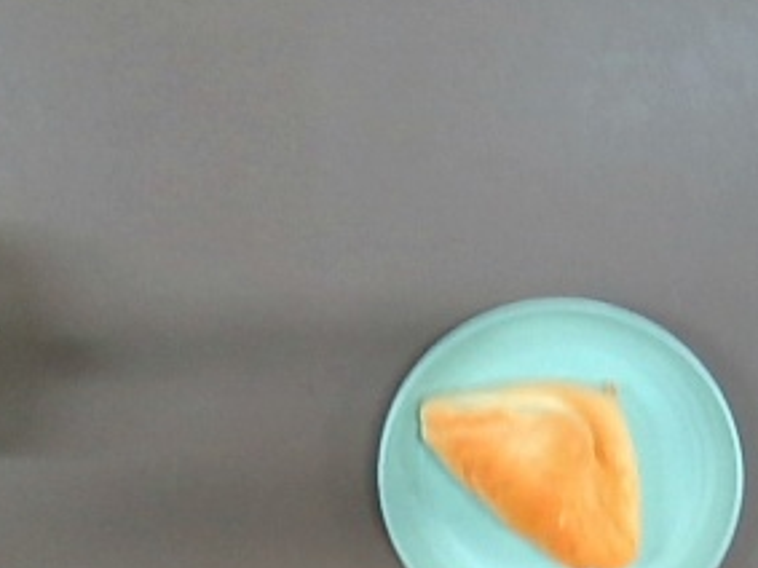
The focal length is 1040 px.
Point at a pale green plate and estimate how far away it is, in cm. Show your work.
Position in the image: (472, 563)
Edges: (379, 474), (740, 474)
Size in pixels = 740 − 379 = 361 px
Actual size ≈ 19.9 cm
Distance from the camera = focal length × actual size ÷ size in pixels = 1040 × 19.9 ÷ 361 = 57.3 cm
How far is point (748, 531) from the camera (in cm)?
58.4
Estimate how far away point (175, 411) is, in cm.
60.7
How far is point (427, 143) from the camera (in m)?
0.560
